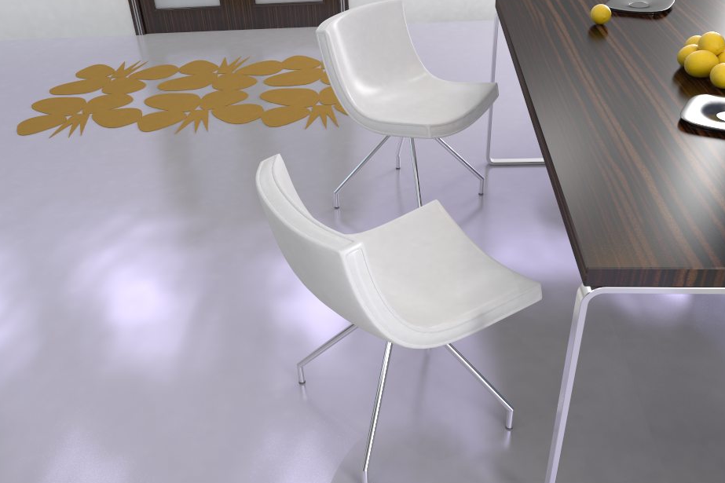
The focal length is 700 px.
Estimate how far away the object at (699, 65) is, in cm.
206.2
